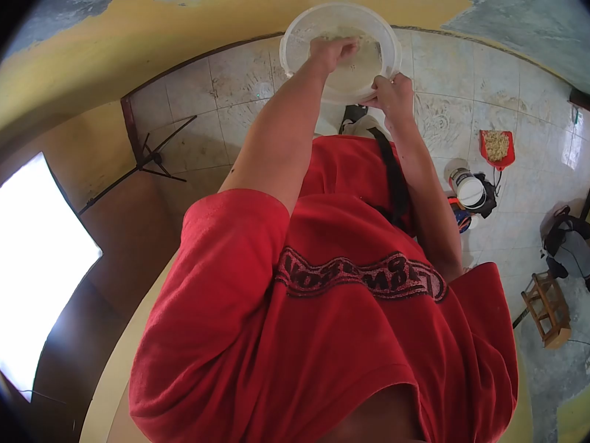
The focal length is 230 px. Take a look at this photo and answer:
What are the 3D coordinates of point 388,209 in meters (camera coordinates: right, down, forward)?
(0.149, -0.019, 0.342)

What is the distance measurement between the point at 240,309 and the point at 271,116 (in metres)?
0.192

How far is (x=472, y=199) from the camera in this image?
3.288ft

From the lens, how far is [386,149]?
1.324 ft

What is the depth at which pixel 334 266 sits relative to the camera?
0.735 ft

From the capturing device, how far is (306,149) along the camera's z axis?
248 millimetres

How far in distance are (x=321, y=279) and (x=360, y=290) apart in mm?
44

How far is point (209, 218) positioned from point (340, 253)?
13.9 cm

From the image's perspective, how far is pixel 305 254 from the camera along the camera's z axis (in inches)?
9.74

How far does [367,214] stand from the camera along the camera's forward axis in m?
0.269

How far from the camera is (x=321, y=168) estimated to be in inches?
14.80

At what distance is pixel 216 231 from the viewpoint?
0.171 metres

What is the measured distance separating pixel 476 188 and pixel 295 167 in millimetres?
1278

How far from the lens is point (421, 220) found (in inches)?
13.07

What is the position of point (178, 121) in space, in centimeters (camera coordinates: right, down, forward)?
(-81.0, -68.4, 130.6)

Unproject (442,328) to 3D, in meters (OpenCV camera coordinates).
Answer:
(0.129, 0.095, 0.153)

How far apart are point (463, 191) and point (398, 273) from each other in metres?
1.194
